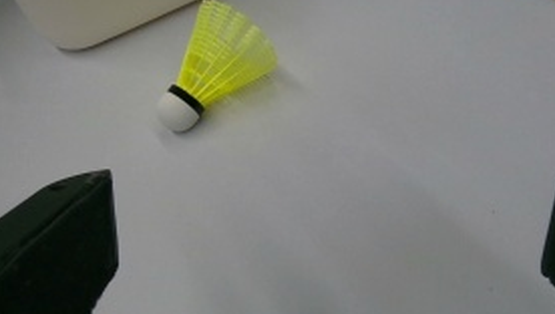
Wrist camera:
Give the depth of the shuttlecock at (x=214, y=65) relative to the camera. 10.8 inches
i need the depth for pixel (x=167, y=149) 11.1 inches
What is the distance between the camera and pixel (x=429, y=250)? 8.8 inches
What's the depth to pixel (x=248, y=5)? 14.8 inches
